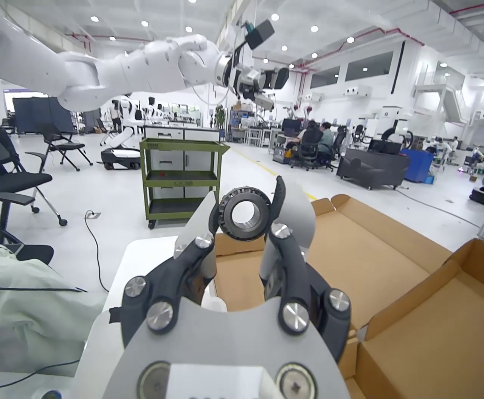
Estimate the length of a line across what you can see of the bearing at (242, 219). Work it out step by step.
Physical span ≈ 3.6 cm
Opposite edges: (240, 240), (248, 186)
Apparent span = √((248 - 240)² + (240 - 186)²) = 55 px
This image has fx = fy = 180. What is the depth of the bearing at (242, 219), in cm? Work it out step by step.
Depth = focal length × physical span / apparent span = 180 × 3.6 / 55 = 11.8 cm
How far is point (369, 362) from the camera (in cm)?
24.1
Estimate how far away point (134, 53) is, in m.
0.415
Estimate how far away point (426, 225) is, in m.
2.262
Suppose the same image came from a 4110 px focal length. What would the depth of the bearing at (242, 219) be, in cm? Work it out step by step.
Depth = focal length × physical span / apparent span = 4110 × 3.6 / 55 = 269.0 cm
